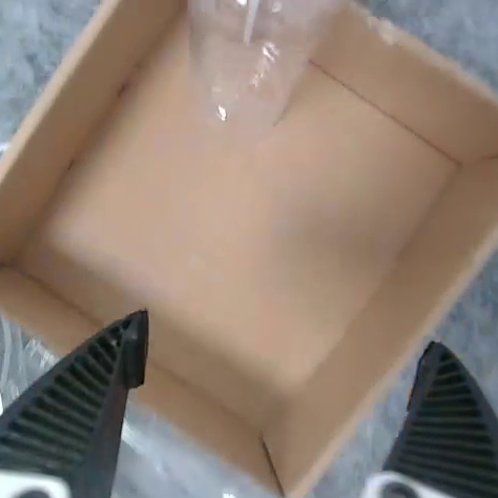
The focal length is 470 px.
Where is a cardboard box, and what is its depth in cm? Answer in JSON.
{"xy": [294, 262], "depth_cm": 21.5}
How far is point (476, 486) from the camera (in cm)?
7.6
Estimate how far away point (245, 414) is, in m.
0.216
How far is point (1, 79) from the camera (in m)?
0.218
